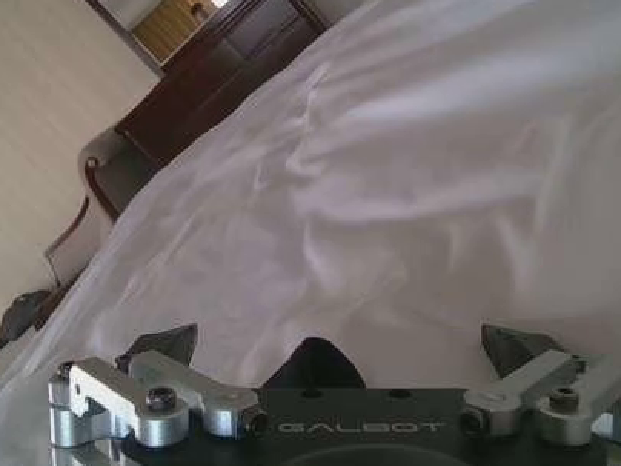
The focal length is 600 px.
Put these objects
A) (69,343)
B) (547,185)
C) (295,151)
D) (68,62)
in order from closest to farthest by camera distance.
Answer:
(547,185) → (295,151) → (69,343) → (68,62)

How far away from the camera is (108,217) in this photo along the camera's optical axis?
117.92 inches

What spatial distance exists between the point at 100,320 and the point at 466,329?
527 millimetres

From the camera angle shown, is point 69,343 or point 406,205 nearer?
point 406,205

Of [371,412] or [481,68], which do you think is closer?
[371,412]

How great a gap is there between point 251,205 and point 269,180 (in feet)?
0.164

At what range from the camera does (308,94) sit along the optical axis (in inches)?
30.16

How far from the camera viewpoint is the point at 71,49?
3385mm

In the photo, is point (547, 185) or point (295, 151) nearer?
point (547, 185)

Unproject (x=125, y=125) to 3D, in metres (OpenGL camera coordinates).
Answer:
(-0.958, 0.559, -3.096)

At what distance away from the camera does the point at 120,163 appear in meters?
3.114

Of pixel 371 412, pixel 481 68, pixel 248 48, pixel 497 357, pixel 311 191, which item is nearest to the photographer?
pixel 371 412

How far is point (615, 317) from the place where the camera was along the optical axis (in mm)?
156

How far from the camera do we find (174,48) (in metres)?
3.333

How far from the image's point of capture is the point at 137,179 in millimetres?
3219

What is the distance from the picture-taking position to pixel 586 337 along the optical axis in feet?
0.523

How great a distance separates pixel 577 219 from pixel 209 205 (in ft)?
1.729

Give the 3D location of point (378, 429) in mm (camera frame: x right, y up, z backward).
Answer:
(14, -39, -122)

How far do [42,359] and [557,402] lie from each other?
2.294 feet

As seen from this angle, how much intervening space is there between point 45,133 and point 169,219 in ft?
10.216

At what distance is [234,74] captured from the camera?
295.7 cm

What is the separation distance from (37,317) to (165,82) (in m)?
1.621

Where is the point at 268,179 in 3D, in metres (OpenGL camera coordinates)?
(-0.041, 0.053, -0.589)
